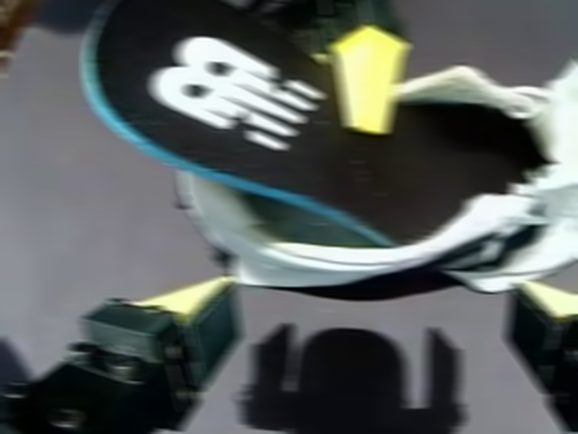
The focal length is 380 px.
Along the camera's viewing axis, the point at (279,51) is 122 millimetres out.
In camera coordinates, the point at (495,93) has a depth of 138 millimetres.
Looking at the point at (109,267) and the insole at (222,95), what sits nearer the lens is the insole at (222,95).
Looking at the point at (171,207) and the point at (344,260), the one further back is the point at (171,207).
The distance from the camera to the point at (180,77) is 97 millimetres.
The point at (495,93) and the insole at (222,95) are 113 millimetres apart.
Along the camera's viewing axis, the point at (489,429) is 203 millimetres out.
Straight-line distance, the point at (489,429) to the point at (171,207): 257 millimetres.
